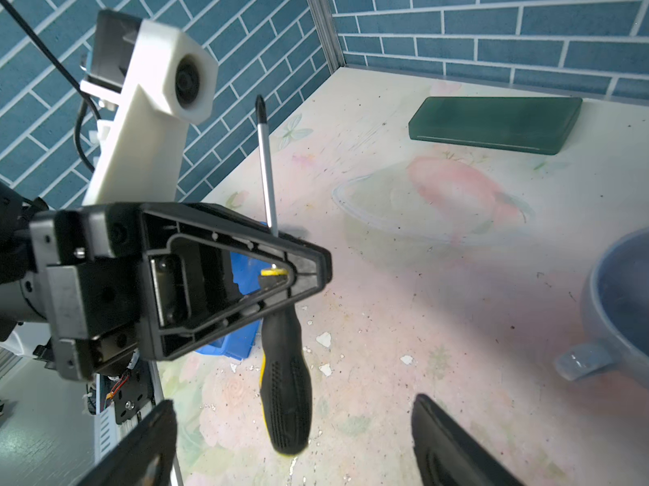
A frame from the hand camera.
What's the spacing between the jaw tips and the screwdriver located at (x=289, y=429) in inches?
About 2.0 inches
